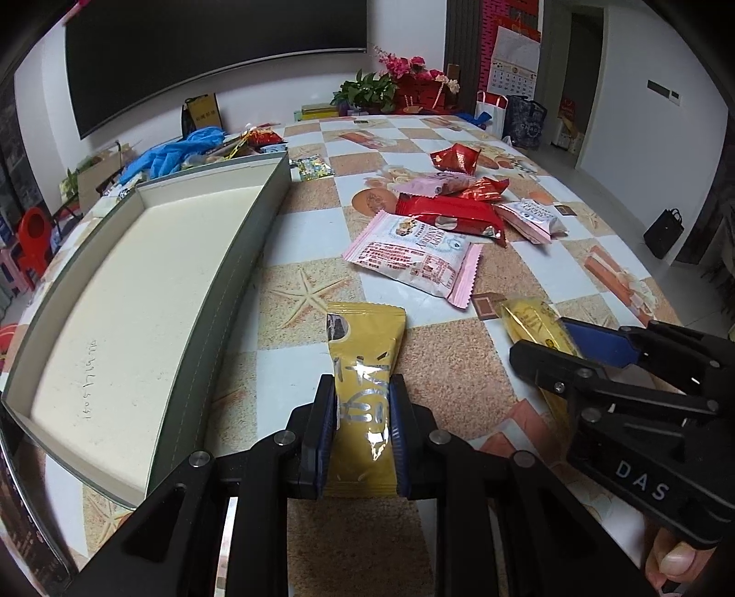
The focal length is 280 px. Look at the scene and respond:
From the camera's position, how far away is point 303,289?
167 mm

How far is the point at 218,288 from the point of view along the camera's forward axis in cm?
12.7

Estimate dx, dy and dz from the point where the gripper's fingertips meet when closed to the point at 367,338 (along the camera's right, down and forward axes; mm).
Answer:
(3, -24, -2)

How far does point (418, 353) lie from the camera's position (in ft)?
0.456

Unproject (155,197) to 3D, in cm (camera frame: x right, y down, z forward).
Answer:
(-24.4, -13.9, 25.0)

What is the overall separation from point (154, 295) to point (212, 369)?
9.4 cm

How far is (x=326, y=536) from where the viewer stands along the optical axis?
0.280 feet

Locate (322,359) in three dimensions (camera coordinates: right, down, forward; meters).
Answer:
(-0.019, 0.023, 0.137)

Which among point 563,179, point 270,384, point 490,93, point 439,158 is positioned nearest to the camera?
point 270,384

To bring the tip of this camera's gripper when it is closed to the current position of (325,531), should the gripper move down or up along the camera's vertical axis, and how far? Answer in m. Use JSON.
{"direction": "down", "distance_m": 0.051}

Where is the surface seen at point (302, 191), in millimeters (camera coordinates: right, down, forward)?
(-55, -116, 246)

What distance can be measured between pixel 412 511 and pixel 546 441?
73 millimetres

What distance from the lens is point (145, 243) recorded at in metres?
0.206

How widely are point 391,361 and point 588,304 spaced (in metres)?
0.162

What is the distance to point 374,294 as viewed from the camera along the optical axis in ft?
0.538

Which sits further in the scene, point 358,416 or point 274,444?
point 358,416

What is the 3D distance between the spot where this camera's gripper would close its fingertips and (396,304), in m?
0.053

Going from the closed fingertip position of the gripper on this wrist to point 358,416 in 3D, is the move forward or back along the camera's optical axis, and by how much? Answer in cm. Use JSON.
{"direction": "back", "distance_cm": 2.9}

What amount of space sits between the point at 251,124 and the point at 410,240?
1625 mm

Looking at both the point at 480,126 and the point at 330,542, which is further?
the point at 480,126

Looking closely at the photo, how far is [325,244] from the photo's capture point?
0.192 m

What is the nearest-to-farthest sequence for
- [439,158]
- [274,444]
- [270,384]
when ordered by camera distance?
[274,444]
[270,384]
[439,158]

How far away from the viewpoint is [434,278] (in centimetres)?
15.5

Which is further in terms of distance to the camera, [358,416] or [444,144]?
[444,144]

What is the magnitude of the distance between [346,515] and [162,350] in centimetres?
13.2

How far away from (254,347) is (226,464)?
0.079m

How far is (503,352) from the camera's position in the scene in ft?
0.452
